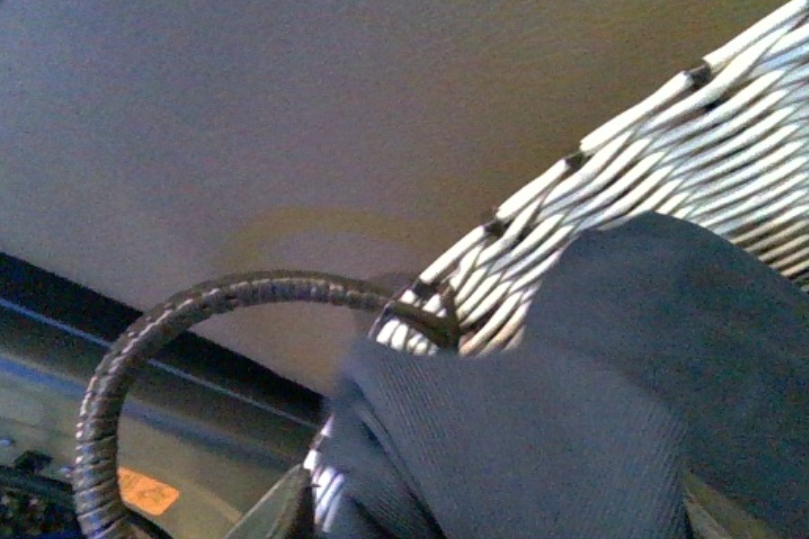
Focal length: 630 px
Prompt: Would the navy clothes located at <588, 472> sit on the right once the photo is rotated through 180 degrees? Answer in JSON.
Response: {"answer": "no"}

Prompt: Suppose the photo fades out column by column, beginning on the right. Is the navy clothes located at <588, 472> gone before the middle of the picture? Answer in JSON.
Response: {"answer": "yes"}

